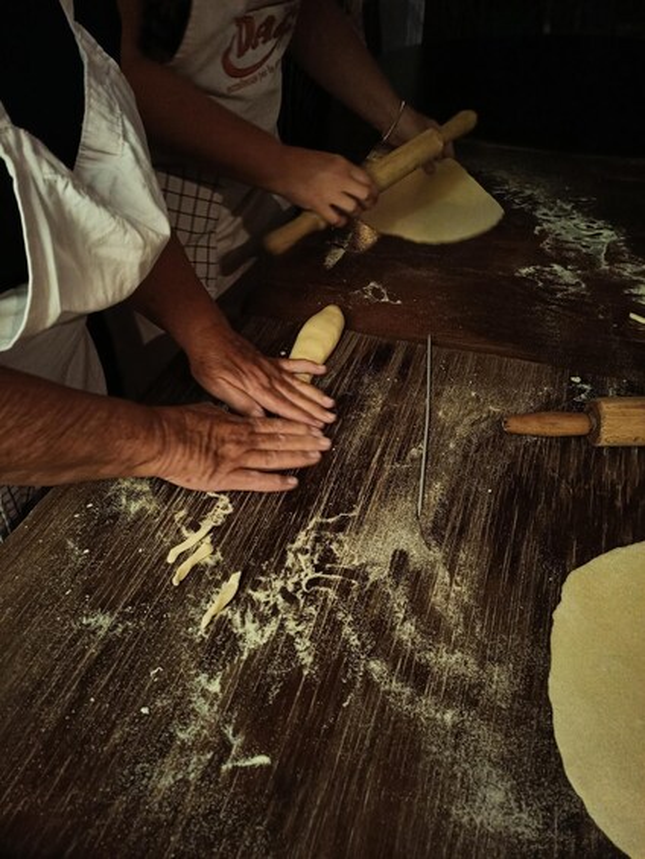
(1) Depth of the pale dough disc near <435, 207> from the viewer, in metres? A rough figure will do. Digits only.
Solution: 1.9
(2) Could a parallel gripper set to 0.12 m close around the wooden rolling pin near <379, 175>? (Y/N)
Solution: Y
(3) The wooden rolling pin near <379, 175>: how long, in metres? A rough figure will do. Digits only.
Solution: 0.4
